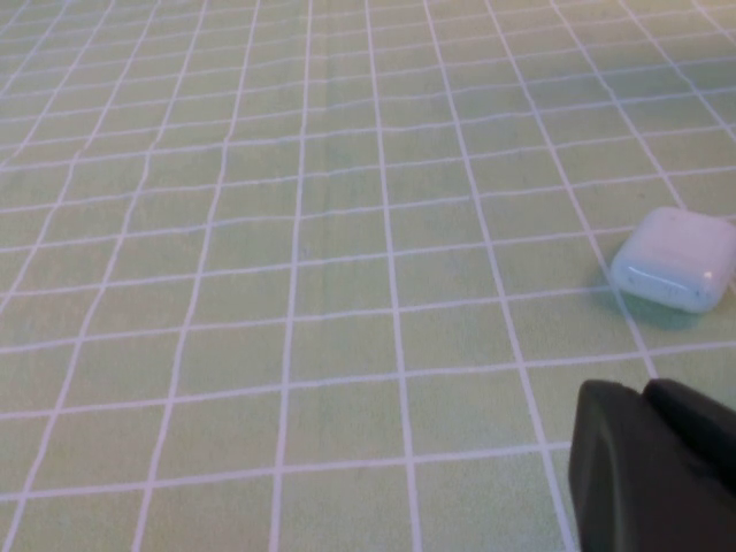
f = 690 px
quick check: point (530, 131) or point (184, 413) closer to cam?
point (184, 413)

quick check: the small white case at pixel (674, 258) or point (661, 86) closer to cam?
the small white case at pixel (674, 258)

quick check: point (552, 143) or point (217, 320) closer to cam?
point (217, 320)

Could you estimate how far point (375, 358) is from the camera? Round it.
0.29 m

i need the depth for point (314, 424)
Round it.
0.27 m

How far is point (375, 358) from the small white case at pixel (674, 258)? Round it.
0.13 m

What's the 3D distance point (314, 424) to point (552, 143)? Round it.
0.23 m

